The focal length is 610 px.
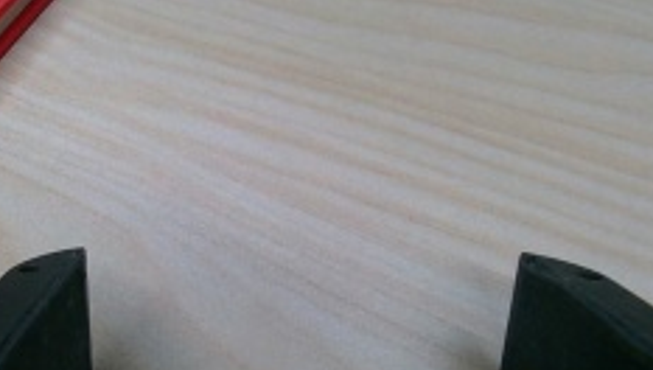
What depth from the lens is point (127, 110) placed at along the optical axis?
132 mm

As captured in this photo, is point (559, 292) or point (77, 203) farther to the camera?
point (77, 203)

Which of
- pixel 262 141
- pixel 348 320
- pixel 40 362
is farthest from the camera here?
pixel 262 141

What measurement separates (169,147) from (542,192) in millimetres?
77

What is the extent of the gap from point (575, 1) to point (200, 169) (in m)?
0.107

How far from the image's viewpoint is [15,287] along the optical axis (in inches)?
2.80

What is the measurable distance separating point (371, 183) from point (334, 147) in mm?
12

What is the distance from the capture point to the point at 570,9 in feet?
0.548

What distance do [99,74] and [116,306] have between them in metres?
0.059

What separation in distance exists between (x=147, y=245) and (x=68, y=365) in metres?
0.040

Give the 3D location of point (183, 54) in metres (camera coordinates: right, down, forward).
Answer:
(-0.034, -0.031, 0.143)

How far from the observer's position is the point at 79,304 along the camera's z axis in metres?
0.080

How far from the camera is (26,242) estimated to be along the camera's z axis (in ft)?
0.360

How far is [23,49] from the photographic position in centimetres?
13.9

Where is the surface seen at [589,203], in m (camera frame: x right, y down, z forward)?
(0.052, 0.004, 0.131)

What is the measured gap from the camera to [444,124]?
13.9 centimetres

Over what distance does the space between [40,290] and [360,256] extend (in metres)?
0.062

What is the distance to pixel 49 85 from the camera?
0.437ft

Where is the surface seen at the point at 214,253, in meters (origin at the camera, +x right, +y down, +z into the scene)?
(-0.021, 0.013, 0.114)

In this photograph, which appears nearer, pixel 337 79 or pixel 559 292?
pixel 559 292

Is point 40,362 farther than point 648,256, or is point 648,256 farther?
point 648,256

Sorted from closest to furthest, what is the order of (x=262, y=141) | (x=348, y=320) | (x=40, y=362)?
(x=40, y=362) → (x=348, y=320) → (x=262, y=141)

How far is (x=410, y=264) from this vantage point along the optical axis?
0.118 m
